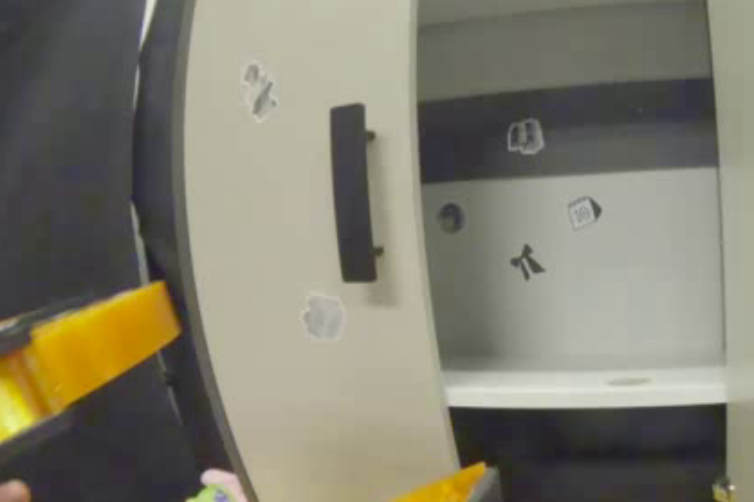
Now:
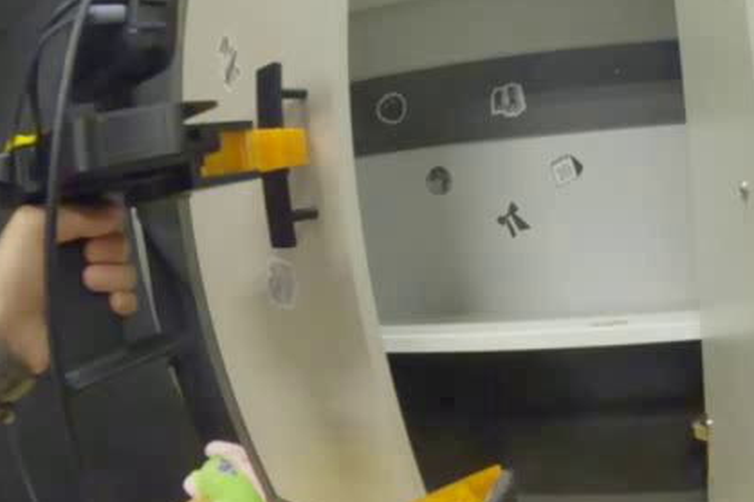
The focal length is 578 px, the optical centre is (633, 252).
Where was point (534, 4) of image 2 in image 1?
[557, 36]
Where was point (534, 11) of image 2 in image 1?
[556, 43]
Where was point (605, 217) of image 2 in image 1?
[624, 263]
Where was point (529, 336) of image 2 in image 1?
[544, 394]
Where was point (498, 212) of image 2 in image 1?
[512, 253]
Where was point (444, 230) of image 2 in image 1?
[454, 271]
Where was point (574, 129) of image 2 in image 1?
[594, 169]
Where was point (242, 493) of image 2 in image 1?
out of view
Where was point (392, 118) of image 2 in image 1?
hidden
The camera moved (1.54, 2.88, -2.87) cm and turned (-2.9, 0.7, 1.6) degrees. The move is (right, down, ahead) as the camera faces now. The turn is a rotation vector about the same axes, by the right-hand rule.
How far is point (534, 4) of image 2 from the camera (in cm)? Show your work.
Match in image 1: (557, 36)
Lens distortion: too large to triangulate
Estimated depth ~ 64.0 cm
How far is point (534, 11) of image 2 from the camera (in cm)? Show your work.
Match in image 1: (556, 43)
Lens distortion: too large to triangulate
Estimated depth ~ 64.2 cm
